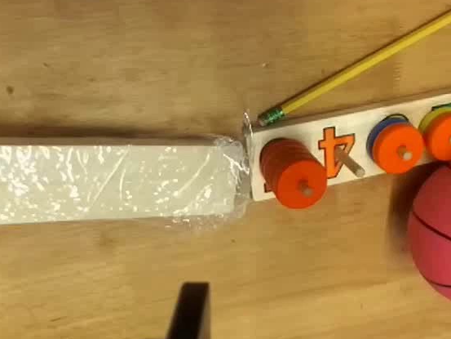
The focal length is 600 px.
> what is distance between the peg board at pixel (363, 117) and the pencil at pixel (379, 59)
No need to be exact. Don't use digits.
four centimetres
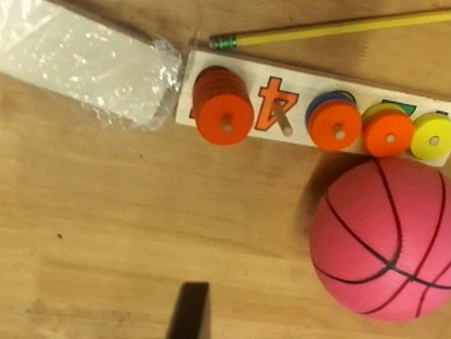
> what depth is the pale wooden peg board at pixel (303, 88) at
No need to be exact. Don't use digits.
forty-one centimetres
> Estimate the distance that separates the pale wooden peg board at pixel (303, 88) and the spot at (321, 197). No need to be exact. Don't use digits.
ten centimetres
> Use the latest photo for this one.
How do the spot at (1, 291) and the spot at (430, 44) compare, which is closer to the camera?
the spot at (430, 44)
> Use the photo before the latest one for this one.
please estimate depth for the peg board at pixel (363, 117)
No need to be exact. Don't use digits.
forty-three centimetres
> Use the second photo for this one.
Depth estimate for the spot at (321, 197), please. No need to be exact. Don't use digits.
forty-eight centimetres
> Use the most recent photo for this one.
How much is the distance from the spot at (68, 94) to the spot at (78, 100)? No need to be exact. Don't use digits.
three centimetres
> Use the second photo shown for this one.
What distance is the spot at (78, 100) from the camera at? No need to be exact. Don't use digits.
forty-one centimetres
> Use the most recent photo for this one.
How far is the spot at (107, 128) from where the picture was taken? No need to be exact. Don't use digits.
forty-two centimetres
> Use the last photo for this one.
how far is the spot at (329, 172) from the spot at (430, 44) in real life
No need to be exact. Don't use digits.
twelve centimetres
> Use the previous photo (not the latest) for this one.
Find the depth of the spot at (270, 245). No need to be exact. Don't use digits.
forty-seven centimetres
